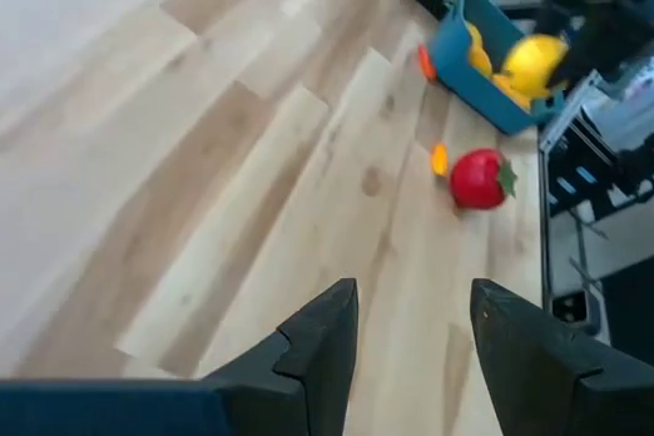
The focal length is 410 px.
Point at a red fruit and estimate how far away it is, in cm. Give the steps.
Position in the image: (481, 179)
Edge pixels: (450, 179), (514, 179)
Span in pixels = 514 - 450 = 64 px
Real span ~ 6.7 cm
Depth = focal length * real span / span in pixels = 410 * 6.7 / 64 = 42.9 cm
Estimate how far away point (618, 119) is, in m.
2.931
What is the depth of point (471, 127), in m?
0.556
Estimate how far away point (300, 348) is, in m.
0.067
